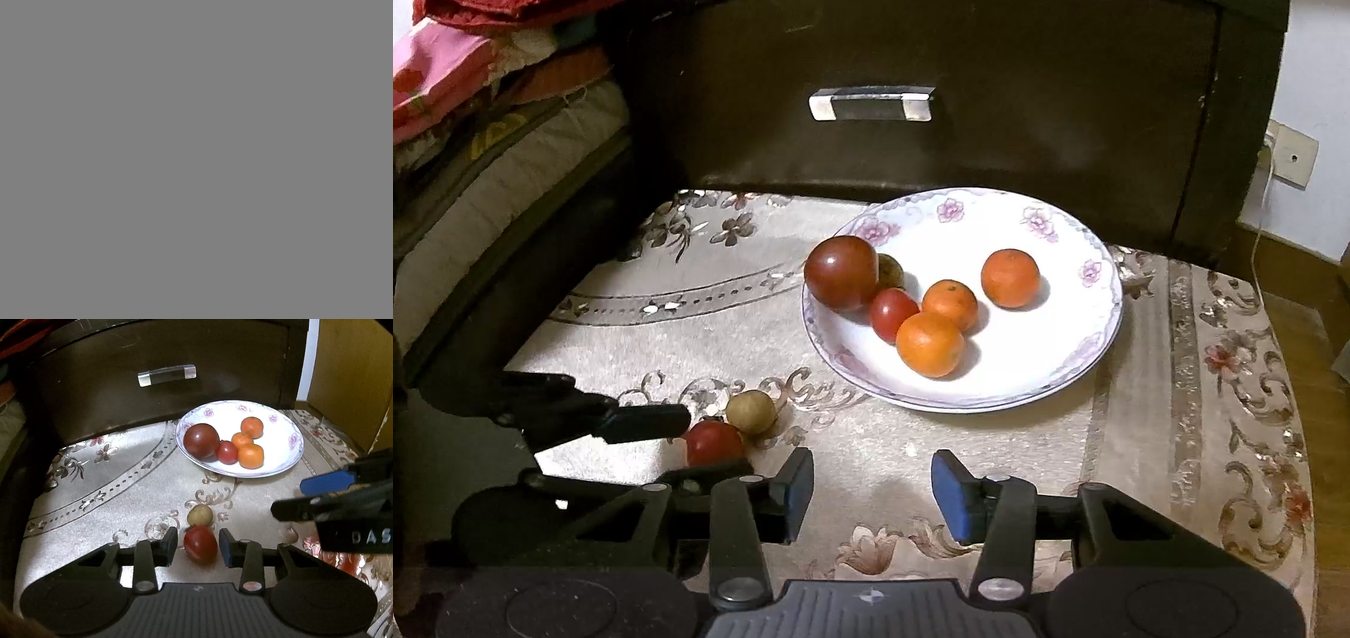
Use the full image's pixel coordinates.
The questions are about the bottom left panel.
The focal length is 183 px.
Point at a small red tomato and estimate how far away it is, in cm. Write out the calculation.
Location: (227, 452)
Endpoints: (226, 440), (226, 464)
Apparent size = 464 - 440 = 24 px
Real size ≈ 3.0 cm
Depth = focal length * real size / apparent size = 183 * 3.0 / 24 = 22.9 cm
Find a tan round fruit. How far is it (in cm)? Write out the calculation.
Location: (199, 514)
Endpoints: (187, 514), (213, 514)
Apparent size = 213 - 187 = 26 px
Real size ≈ 2.5 cm
Depth = focal length * real size / apparent size = 183 * 2.5 / 26 = 17.6 cm
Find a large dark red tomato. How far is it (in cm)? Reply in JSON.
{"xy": [201, 441], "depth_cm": 20.0}
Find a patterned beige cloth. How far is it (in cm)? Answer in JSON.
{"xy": [110, 490], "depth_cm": 22.1}
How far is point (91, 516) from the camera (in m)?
0.20
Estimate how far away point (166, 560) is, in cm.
10.3
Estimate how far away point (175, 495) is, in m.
0.21
